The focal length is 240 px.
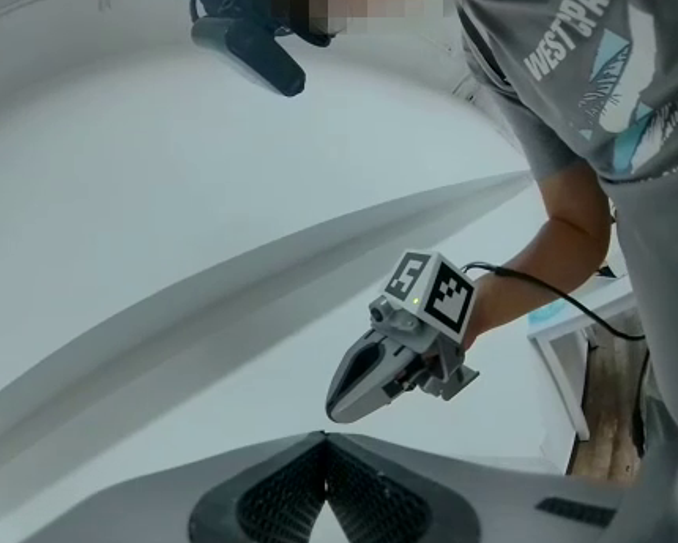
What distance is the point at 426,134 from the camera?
117.3cm

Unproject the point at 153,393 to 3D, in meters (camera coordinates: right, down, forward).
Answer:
(-0.370, 0.231, 0.356)

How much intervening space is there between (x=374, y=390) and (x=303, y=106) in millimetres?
972

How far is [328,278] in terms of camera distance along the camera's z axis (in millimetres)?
639

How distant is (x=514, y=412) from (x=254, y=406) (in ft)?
2.855

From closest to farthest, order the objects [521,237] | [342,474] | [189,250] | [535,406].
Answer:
[342,474] < [189,250] < [535,406] < [521,237]

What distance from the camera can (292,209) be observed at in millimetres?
513

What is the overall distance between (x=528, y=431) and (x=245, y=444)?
38.51 inches

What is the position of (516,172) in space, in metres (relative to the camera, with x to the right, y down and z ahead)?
(1.662, -0.981, 1.942)

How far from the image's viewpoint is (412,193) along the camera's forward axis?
0.748 metres

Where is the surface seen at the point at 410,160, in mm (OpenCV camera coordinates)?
(276, -435, 887)

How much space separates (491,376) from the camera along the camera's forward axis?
2.236 feet

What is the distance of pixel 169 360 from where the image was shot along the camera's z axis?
398 millimetres

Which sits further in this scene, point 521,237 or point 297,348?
point 521,237

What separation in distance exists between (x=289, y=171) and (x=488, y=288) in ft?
1.673

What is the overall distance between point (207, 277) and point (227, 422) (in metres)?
0.291

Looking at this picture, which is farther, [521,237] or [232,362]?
[521,237]

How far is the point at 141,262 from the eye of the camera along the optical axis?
1.106 ft

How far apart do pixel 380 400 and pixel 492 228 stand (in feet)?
4.466

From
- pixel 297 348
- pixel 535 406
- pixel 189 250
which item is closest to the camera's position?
pixel 189 250

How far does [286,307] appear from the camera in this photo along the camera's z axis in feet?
1.820

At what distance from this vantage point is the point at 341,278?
0.654m

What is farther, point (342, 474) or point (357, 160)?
point (357, 160)
